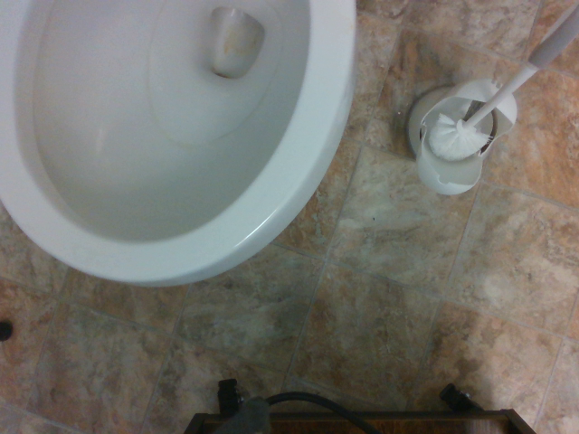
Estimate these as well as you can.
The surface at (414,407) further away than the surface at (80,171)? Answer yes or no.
Yes.
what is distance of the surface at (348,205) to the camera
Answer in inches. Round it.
35
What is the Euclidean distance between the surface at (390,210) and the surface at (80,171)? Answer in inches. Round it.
19
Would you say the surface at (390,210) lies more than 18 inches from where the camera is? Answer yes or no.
Yes.
